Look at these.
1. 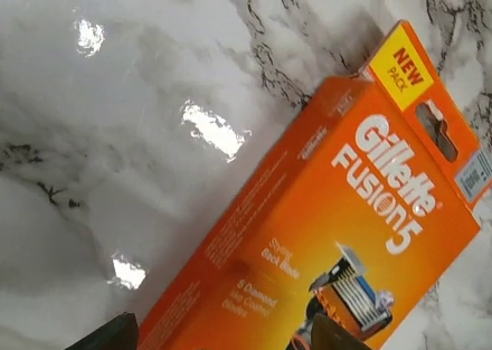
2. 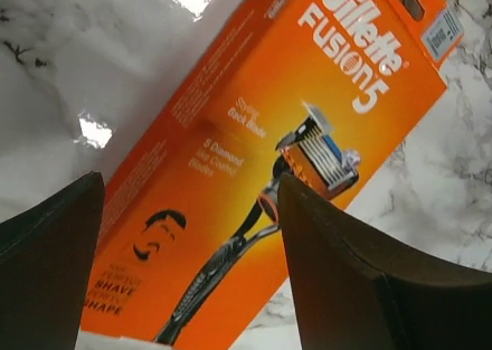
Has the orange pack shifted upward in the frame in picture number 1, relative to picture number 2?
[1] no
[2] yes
[1] no
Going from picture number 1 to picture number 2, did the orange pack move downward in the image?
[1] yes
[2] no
[2] no
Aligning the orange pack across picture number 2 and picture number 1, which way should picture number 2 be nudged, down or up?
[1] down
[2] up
[1] down
